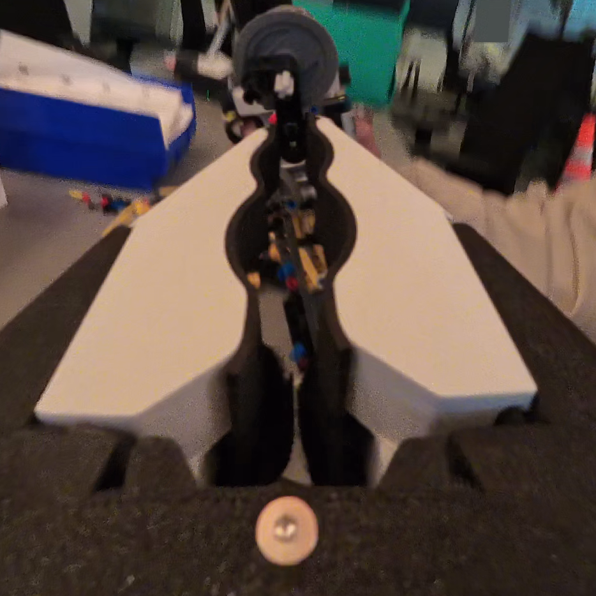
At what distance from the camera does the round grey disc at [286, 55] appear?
approx. 0.124 m
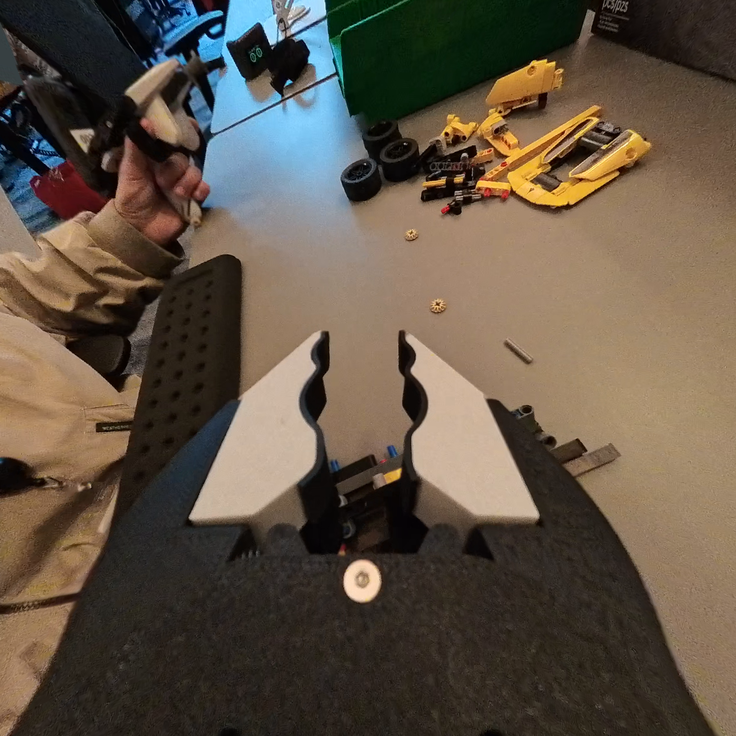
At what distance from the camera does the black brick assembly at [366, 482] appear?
approx. 0.197 m
